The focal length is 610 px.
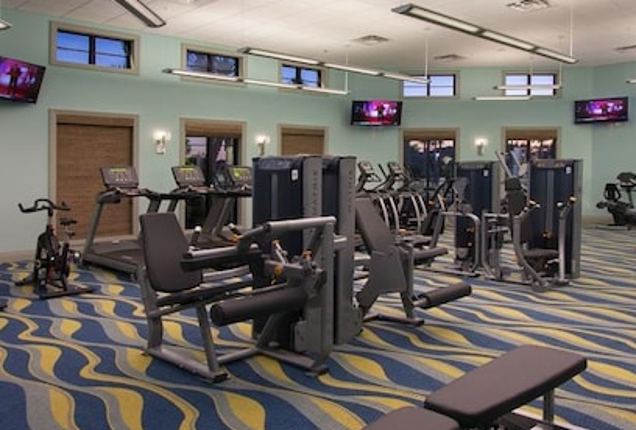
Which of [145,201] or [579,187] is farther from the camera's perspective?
[145,201]

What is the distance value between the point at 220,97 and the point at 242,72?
0.85 metres

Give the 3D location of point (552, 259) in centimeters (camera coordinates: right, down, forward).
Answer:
(269, 51, 675)

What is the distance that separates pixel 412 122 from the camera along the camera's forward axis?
45.4 ft

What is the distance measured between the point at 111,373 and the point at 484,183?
5610 mm

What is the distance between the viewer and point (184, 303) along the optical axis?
3.90m

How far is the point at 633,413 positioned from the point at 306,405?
1699mm

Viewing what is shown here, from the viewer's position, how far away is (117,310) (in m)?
5.72

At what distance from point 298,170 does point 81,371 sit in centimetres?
188

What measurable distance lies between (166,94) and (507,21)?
19.4 ft

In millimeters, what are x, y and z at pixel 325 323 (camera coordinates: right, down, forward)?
(50, 688, 3880)

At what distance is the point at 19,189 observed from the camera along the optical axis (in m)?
9.24

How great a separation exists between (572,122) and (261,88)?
7.12 metres

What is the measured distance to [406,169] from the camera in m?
12.4

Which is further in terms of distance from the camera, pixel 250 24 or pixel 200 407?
pixel 250 24

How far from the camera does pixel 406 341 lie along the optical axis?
444 cm

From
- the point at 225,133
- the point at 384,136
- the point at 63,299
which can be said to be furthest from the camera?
the point at 384,136

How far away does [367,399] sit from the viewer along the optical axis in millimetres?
3332

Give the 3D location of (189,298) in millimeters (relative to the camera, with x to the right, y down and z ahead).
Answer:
(-796, 520, 3897)

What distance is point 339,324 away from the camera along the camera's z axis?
4127 mm

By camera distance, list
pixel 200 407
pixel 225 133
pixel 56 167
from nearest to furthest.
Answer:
pixel 200 407 → pixel 56 167 → pixel 225 133

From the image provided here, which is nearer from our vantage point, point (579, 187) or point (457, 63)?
point (579, 187)

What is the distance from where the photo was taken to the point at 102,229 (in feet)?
33.8
